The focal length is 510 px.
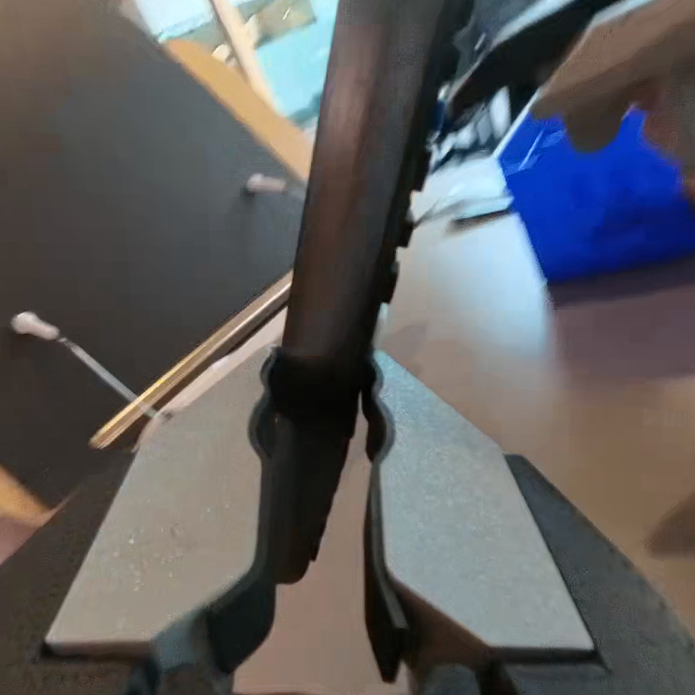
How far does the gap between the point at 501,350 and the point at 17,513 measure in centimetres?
29.8

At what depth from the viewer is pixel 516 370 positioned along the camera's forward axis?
1.085 feet

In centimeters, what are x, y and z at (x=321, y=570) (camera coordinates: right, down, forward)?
(-1.3, 11.4, 24.9)

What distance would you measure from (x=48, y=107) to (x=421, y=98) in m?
0.333

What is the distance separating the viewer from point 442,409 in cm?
10.7

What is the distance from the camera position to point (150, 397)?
264mm

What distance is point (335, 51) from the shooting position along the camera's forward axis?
9.6cm

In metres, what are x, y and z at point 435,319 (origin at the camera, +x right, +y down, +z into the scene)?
(0.074, -0.020, 0.445)

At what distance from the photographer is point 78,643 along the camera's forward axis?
0.058 m

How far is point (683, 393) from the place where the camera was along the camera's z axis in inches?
10.14

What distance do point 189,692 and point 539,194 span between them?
377 millimetres

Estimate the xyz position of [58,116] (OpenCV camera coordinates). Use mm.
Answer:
(-183, -143, 335)

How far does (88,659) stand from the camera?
5.7cm

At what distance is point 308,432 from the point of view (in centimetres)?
11.8

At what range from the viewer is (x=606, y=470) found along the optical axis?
234 mm
